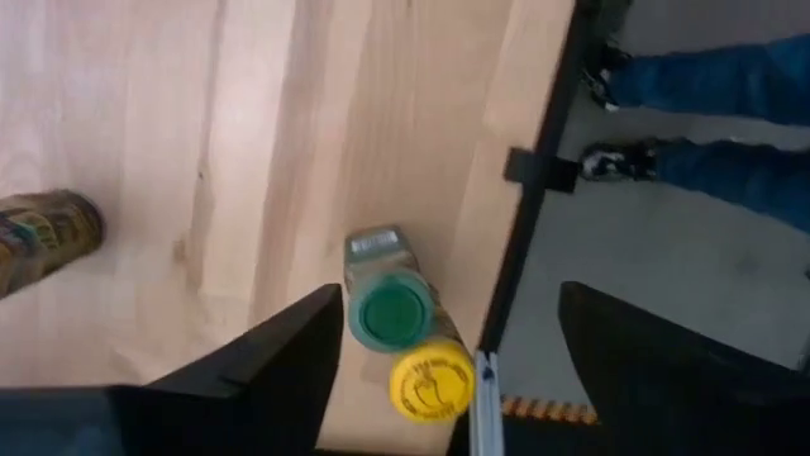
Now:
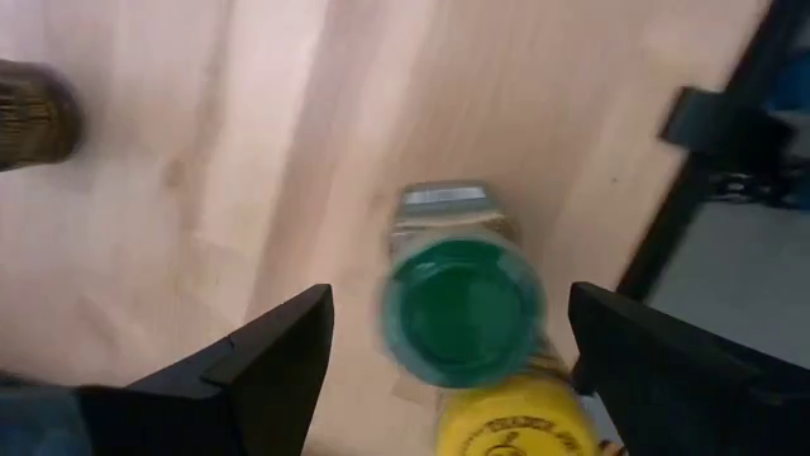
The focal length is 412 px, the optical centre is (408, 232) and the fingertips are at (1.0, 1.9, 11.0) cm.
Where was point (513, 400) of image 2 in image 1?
[424, 352]
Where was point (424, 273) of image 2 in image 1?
[370, 296]
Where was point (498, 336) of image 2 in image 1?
[412, 320]
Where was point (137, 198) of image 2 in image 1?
[152, 273]
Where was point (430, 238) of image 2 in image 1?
[371, 274]
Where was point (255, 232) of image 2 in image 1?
[245, 282]
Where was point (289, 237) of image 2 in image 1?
[270, 282]
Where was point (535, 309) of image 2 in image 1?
[431, 303]
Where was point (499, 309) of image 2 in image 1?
[411, 306]
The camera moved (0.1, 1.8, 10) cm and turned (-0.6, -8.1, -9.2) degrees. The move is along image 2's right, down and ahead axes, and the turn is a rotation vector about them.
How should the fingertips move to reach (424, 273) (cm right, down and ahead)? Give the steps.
Match in image 1: (370, 296)
Lens distortion: small, but the point shifts too little to triangulate reliably
Depth ≈ 10.7 cm
Right of the camera = (x - centre x) · depth / focal length = (424 - 408) · 10.7 / 412 = 0.4 cm
Down from the camera = (y - centre y) · depth / focal length = (273 - 232) · 10.7 / 412 = 1.1 cm
From the fingertips = (right, down, depth) - fingertips = (0.4, 1.1, 10.7) - (1.0, 1.9, 11.0) = (-0.6, -0.8, -0.3) cm
Would the fingertips close on that exact spot? yes
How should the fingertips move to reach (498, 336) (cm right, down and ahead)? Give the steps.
Match in image 1: (412, 320)
Lens distortion: small
With the camera's turn undone = (412, 320) rotated by (0.6, 8.1, 9.2) degrees = (456, 320)
Disparity in x = 456 - 498 = -42 px
Pixels from centre = 456 - 408 = 48 px
Depth = (focal length · move right - pixels from centre · move ahead) / disparity = (412 · 0.1 - 48 · 10) / (-42) = (41.2 - 480) / (-42) = -438.8 / (-42) = 10.4 cm
Right of the camera = (x - centre x) · depth / focal length = (498 - 408) · 10.4 / 412 = 2.3 cm
Down from the camera = (y - centre y) · depth / focal length = (336 - 232) · 10.4 / 412 = 2.6 cm
From the fingertips = (right, down, depth) - fingertips = (2.3, 2.6, 10.4) - (1.0, 1.9, 11.0) = (1.3, 0.7, -0.6) cm
Would the fingertips close on that exact spot? yes
